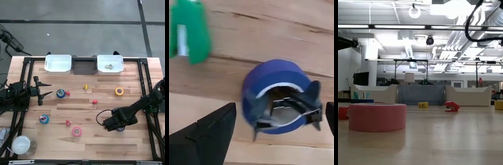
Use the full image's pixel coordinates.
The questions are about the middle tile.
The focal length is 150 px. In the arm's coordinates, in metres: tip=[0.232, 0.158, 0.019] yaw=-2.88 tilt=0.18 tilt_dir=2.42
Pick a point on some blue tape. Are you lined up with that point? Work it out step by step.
Blue tape: at (276, 93)
Going straight down, the gripper lands at: (282, 99)
Gap right in the picture: about -0.005 m
Gap up in the picture: about 0.001 m
Picture right, in the arm's axes = (cos(yaw), sin(yaw)) = (cos(-2.88), sin(-2.88)) = (-0.966, -0.259)
Picture up, in the arm's axes = (-sin(yaw), cos(yaw)) = (0.259, -0.966)
Move = gap right * picture right + gap up * picture up = -0.005 * (-0.966, -0.259) + 0.001 * (0.259, -0.966) = (0.005, 0.000) m
Goal = tip + move = (0.232, 0.158) + (0.005, 0.000) = (0.237, 0.158) m
Distance to move = sqrt(0.005^2 + 0.000^2) = 0.005 m
Lined up (within 0.02 m)? 0.005 < 0.02, so yes
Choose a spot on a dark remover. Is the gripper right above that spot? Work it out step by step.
Dark remover: at (296, 107)
Going straight down, the gripper lands at: (282, 99)
Gap right in the picture: about 0.011 m
Gap up in the picture: about -0.006 m
Picture right, in the arm's axes = (cos(yaw), sin(yaw)) = (cos(-2.88), sin(-2.88)) = (-0.966, -0.259)
Picture up, in the arm's axes = (-sin(yaw), cos(yaw)) = (0.259, -0.966)
Move = gap right * picture right + gap up * picture up = 0.011 * (-0.966, -0.259) + (-0.006) * (0.259, -0.966) = (-0.012, 0.003) m
Goal = tip + move = (0.232, 0.158) + (-0.012, 0.003) = (0.220, 0.161) m
Distance to move = sqrt((-0.012)^2 + 0.003^2) = 0.012 m
Lined up (within 0.02 m)? 0.012 < 0.02, so yes
